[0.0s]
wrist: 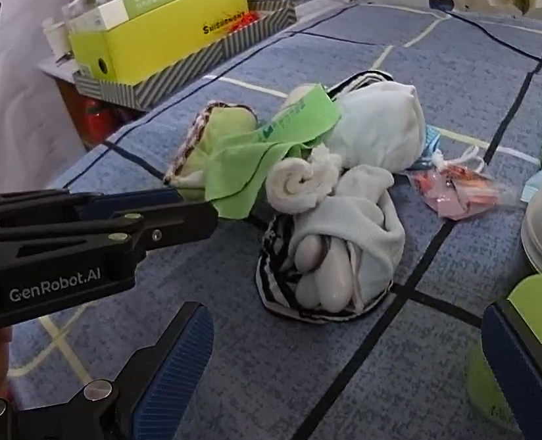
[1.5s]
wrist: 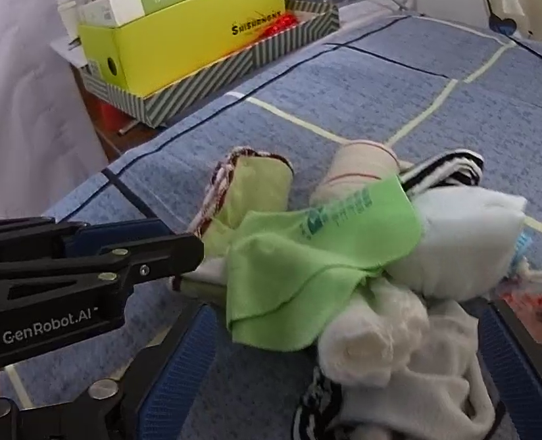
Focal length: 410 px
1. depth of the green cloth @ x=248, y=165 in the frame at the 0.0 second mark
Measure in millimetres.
253 millimeters
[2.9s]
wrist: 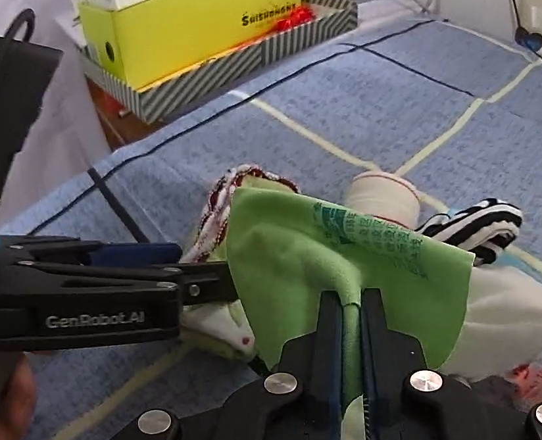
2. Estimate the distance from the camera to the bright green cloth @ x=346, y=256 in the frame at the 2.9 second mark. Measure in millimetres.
131 millimeters
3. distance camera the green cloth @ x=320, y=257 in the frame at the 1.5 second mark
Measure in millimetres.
174 millimeters
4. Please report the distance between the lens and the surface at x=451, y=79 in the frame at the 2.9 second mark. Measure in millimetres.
372 millimeters
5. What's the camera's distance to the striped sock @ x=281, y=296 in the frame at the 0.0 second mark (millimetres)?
211 millimeters
